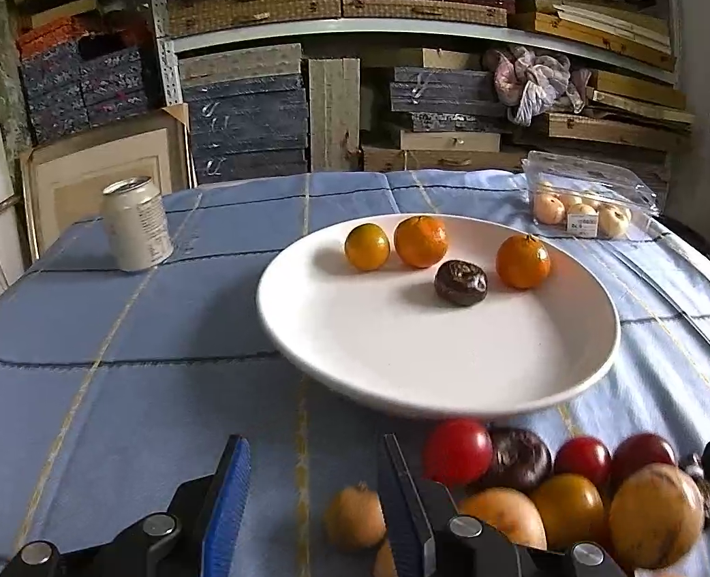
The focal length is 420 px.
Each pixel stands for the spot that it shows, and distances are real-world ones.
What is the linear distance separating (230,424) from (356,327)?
11.1cm

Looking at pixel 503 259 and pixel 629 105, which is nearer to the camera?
pixel 503 259

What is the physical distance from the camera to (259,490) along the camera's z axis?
18.6 centimetres

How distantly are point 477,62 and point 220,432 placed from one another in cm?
151.0

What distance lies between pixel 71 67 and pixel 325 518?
1.621m

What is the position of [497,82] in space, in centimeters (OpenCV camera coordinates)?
(47.3, -67.9, 120.0)

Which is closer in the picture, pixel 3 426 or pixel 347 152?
pixel 3 426

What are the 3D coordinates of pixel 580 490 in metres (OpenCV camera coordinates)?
(0.099, 0.082, 0.146)

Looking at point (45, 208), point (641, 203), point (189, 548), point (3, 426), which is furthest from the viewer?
point (45, 208)

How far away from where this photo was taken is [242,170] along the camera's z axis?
4.367 feet

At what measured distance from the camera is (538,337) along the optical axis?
0.279m

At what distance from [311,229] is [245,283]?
0.428 ft

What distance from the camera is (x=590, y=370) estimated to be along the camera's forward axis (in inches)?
8.46

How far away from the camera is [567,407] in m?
0.230

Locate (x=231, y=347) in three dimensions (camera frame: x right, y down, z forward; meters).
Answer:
(-0.087, 0.040, 0.284)

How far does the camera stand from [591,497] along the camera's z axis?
0.143 metres

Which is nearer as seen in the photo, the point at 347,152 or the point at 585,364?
the point at 585,364

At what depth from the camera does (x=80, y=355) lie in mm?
272

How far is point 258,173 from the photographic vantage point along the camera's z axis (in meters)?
1.345

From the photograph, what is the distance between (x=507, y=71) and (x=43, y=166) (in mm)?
1576

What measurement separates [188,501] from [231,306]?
259 millimetres

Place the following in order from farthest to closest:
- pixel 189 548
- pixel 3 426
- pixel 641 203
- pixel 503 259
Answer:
pixel 641 203, pixel 503 259, pixel 3 426, pixel 189 548

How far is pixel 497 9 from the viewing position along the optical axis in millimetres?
1080
